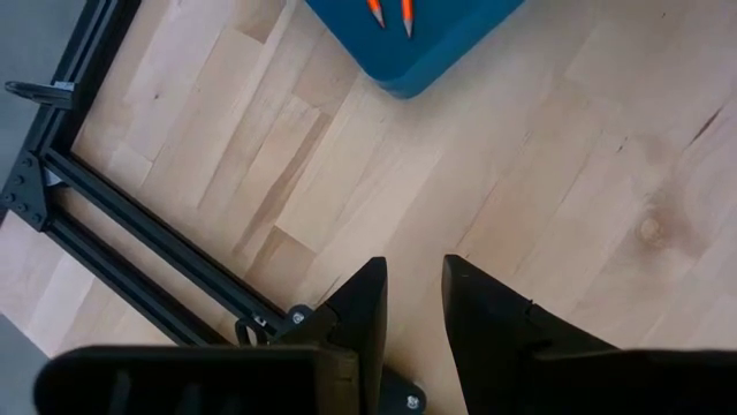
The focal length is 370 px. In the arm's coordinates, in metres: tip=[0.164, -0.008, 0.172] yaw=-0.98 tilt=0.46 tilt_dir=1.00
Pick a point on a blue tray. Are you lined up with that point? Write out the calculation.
Blue tray: pixel (469, 22)
Where the gripper would land: (431, 251)
Offset right in the image ≈ 0.028 m
Offset up in the image ≈ 0.146 m
Image right, in the arm's axes = (cos(yaw), sin(yaw)) = (cos(-0.98), sin(-0.98)) = (0.557, -0.830)
Image up, in the arm's axes = (-sin(yaw), cos(yaw)) = (0.830, 0.557)
Move = offset right × image right + offset up × image up = 0.028 × (0.557, -0.830) + 0.146 × (0.830, 0.557) = (0.137, 0.058) m
Target = tip + move = (0.164, -0.008) + (0.137, 0.058) = (0.301, 0.050) m
Length of the move = √(0.137² + 0.058²) = 0.149 m
Lined up (within 0.02 m)? 0.149 ≥ 0.02, so no
